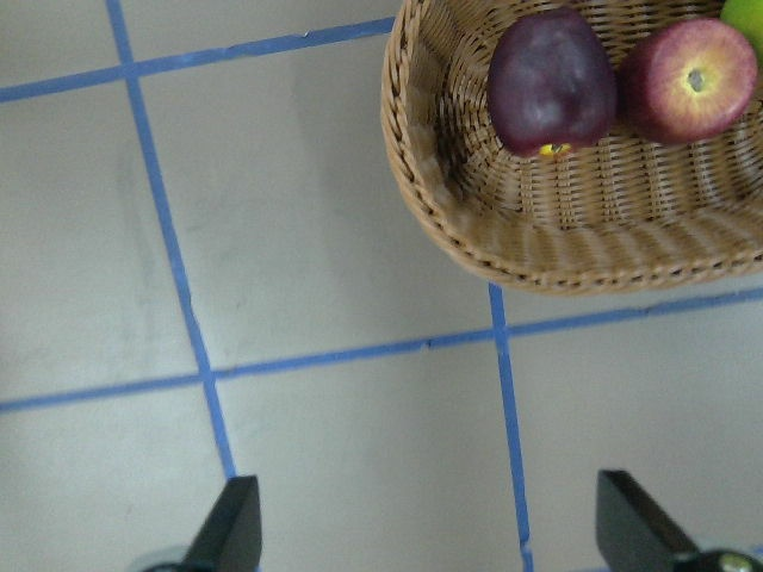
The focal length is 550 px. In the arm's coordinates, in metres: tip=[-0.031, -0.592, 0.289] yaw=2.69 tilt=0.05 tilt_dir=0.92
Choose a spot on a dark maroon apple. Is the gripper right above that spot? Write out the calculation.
Dark maroon apple: at (552, 86)
Going straight down, the gripper lands at: (403, 298)
Offset right in the picture ≈ 0.087 m
Offset up in the picture ≈ 0.142 m
Picture right, in the arm's axes = (cos(yaw), sin(yaw)) = (cos(2.69), sin(2.69)) = (-0.900, 0.436)
Picture up, in the arm's axes = (-sin(yaw), cos(yaw)) = (-0.436, -0.900)
Move = offset right × picture right + offset up × picture up = 0.087 × (-0.900, 0.436) + 0.142 × (-0.436, -0.900) = (-0.140, -0.090) m
Target = tip + move = (-0.031, -0.592) + (-0.140, -0.090) = (-0.171, -0.682) m
Distance to move = √((-0.140)² + (-0.090)²) = 0.166 m
Lined up (within 0.02 m)? 0.166 ≥ 0.02, so no
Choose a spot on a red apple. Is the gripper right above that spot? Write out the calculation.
Red apple: at (687, 80)
Going straight down, the gripper lands at: (403, 298)
Offset right in the picture ≈ 0.168 m
Offset up in the picture ≈ 0.145 m
Picture right, in the arm's axes = (cos(yaw), sin(yaw)) = (cos(2.69), sin(2.69)) = (-0.900, 0.436)
Picture up, in the arm's axes = (-sin(yaw), cos(yaw)) = (-0.436, -0.900)
Move = offset right × picture right + offset up × picture up = 0.168 × (-0.900, 0.436) + 0.145 × (-0.436, -0.900) = (-0.214, -0.057) m
Target = tip + move = (-0.031, -0.592) + (-0.214, -0.057) = (-0.245, -0.649) m
Distance to move = √((-0.214)² + (-0.057)²) = 0.221 m
Lined up (within 0.02 m)? 0.221 ≥ 0.02, so no
